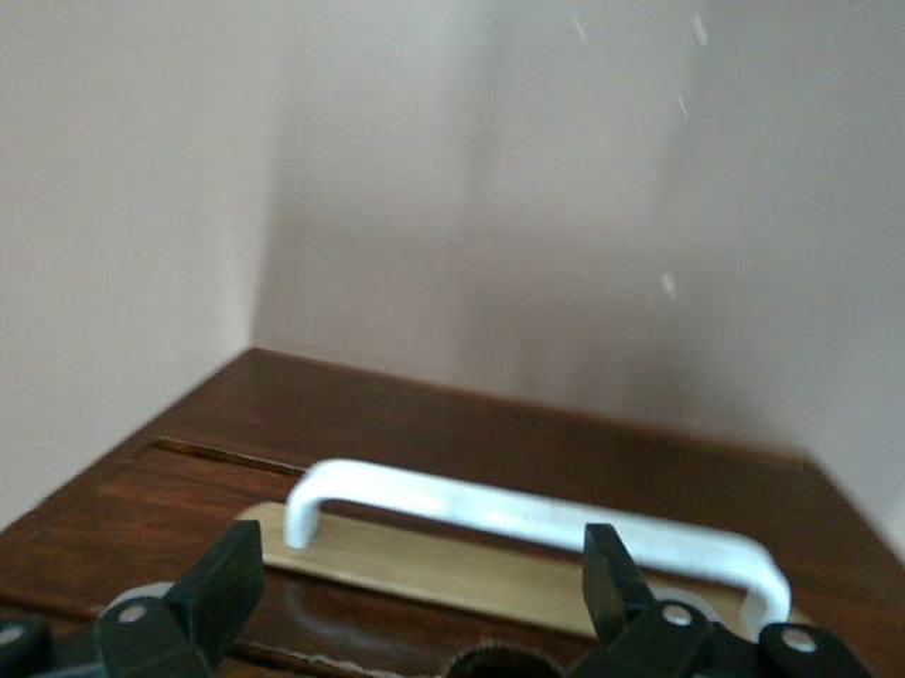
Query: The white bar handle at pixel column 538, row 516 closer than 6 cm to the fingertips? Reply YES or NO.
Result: YES
